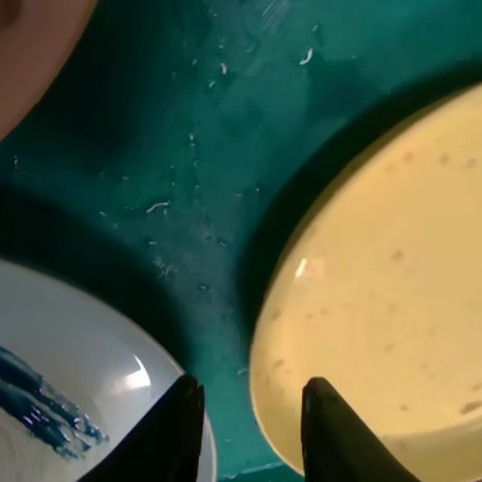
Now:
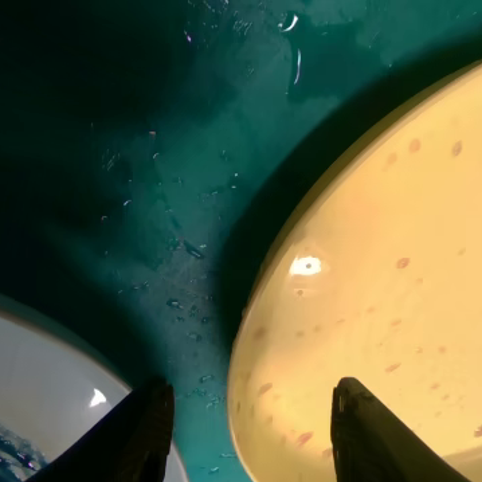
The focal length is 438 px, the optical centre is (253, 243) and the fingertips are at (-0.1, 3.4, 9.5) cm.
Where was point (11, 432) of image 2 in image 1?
[63, 397]
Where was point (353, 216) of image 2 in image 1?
[357, 216]
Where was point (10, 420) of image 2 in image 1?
[62, 386]
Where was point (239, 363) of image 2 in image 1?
[258, 342]
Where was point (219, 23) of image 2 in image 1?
[251, 57]
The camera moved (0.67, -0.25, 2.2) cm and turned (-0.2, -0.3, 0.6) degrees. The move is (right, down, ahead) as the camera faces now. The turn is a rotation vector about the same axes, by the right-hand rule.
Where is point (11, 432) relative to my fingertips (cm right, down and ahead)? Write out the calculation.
Match in image 1: (63, 397)
Lens distortion: small
Corrected for the turn = (63, 397) rotated by (0.2, 0.3, -0.6) degrees = (68, 397)
Shift in x = 68 - 11 = 57 px
Pixels from centre = 68 - 253 = -185 px
Depth = (focal length × move right - pixels from centre × move ahead) / shift = (438 × 0.67 - (-185) × 2.2) / 57 = (293.46 - (-407)) / 57 = 700.46 / 57 = 12.3 cm
Right of the camera = (x - centre x) × depth / focal length = (11 - 253) × 12.3 / 438 = -6.8 cm
Down from the camera = (y - centre y) × depth / focal length = (432 - 243) × 12.3 / 438 = 5.3 cm
Offset = (right, down, depth) - fingertips = (-6.8, 5.3, 12.3) - (-0.1, 3.4, 9.5) = (-6.7, 1.9, 2.8) cm
Between the fingers? no
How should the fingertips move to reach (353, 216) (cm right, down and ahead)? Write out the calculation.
Match in image 1: (357, 216)
Lens distortion: small
Corrected for the turn = (357, 216) rotated by (0.2, 0.3, -0.6) degrees = (359, 213)
Shift in x = 359 - 353 = 6 px, too small to triangulate
Estimated depth ≈ 11.3 cm
Right of the camera = (x - centre x) × depth / focal length = (353 - 253) × 11.3 / 438 = 2.6 cm
Down from the camera = (y - centre y) × depth / focal length = (216 - 243) × 11.3 / 438 = -0.7 cm
Offset = (right, down, depth) - fingertips = (2.6, -0.7, 11.3) - (-0.1, 3.4, 9.5) = (2.7, -4.1, 1.8) cm
Between the fingers? no
